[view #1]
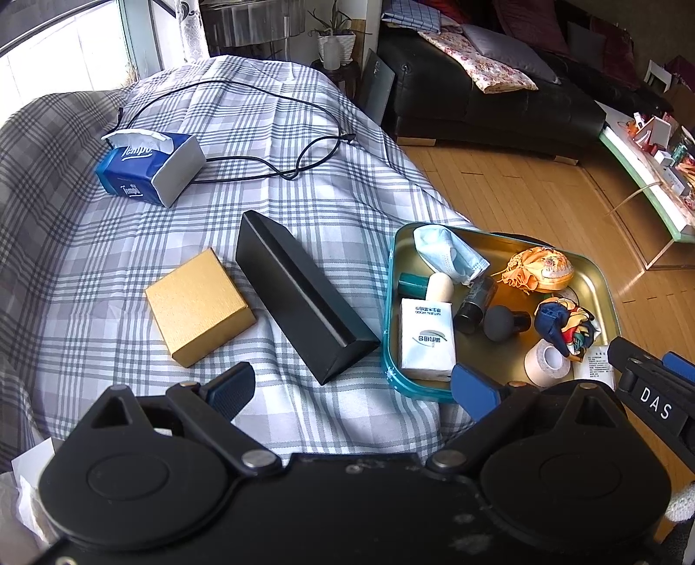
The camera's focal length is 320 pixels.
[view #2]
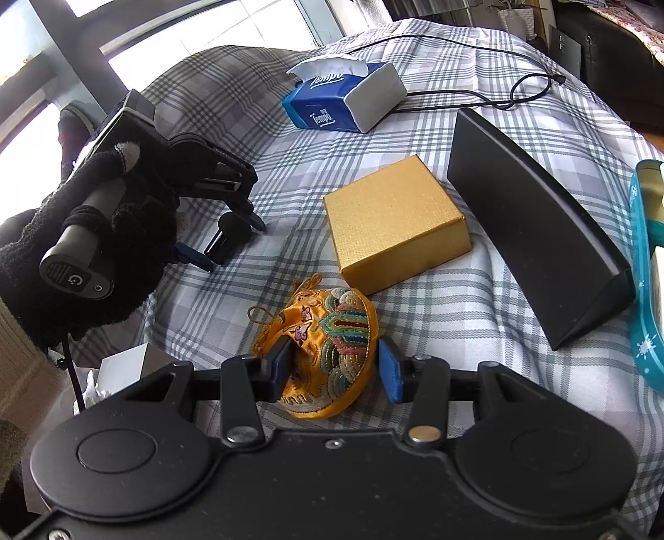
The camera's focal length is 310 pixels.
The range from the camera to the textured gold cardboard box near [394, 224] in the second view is 195 millimeters.
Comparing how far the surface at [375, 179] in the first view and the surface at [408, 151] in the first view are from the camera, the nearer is the surface at [375, 179] in the first view.
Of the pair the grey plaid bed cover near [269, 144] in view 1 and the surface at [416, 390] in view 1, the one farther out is the grey plaid bed cover near [269, 144] in view 1.
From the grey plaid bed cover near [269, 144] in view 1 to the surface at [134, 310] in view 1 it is 315 millimeters.
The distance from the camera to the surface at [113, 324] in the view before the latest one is 287 millimeters.
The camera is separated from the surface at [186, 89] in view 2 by 387 millimeters.
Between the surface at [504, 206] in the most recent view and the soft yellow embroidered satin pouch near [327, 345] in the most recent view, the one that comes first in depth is the soft yellow embroidered satin pouch near [327, 345] in the most recent view.
